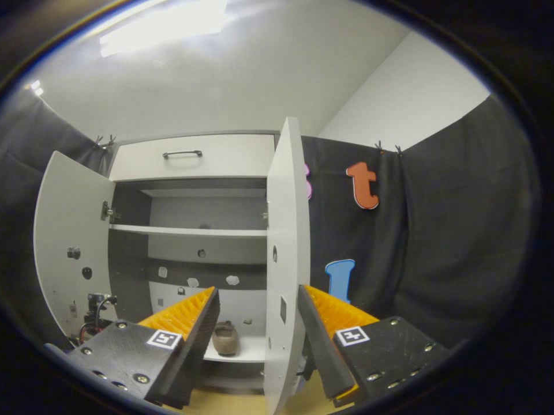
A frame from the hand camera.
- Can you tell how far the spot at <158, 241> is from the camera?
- 25.2in
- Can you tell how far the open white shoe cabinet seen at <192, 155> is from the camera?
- 17.2in
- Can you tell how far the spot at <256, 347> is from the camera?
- 18.2in
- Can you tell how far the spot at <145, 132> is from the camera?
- 64.5in
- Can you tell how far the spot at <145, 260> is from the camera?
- 22.8in
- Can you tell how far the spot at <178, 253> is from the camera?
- 25.2in
